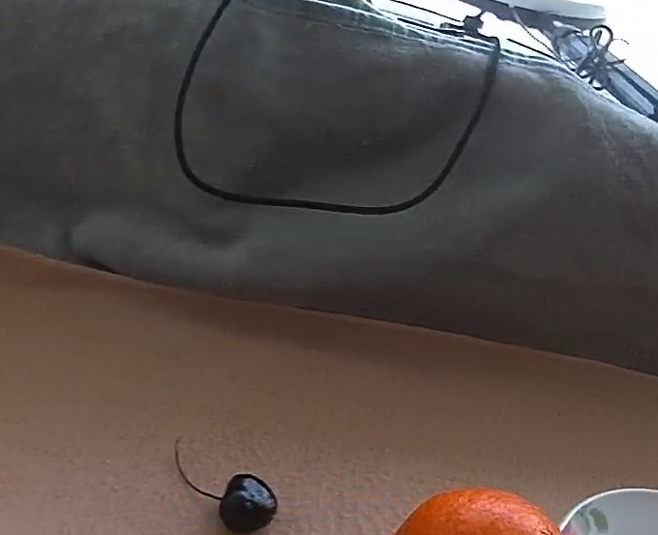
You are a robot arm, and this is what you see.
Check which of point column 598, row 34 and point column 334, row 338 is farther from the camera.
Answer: point column 598, row 34
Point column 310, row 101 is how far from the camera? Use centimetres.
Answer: 31.6
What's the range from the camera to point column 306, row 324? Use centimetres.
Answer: 37.4
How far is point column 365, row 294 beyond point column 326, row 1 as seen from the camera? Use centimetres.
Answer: 5.8
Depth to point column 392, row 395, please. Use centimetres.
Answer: 33.4
